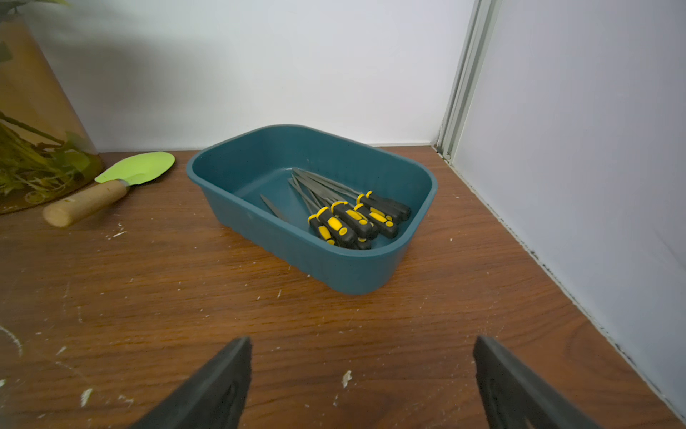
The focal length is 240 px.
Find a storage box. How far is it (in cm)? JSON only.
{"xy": [323, 265], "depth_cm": 21.1}
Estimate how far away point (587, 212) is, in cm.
26.6
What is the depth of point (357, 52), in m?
0.409
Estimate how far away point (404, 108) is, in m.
0.473
